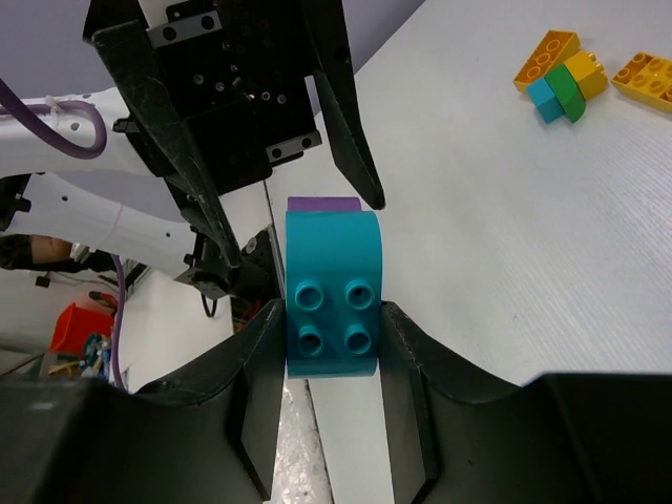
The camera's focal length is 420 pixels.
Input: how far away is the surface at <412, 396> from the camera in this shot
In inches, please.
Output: 3.0 in.
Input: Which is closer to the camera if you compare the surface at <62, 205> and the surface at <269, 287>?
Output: The surface at <62, 205>.
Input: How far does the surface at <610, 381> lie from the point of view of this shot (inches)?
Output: 1.3 in.
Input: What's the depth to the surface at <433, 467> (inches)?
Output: 2.5 in.
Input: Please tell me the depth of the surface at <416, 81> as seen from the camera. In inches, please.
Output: 23.1 in.
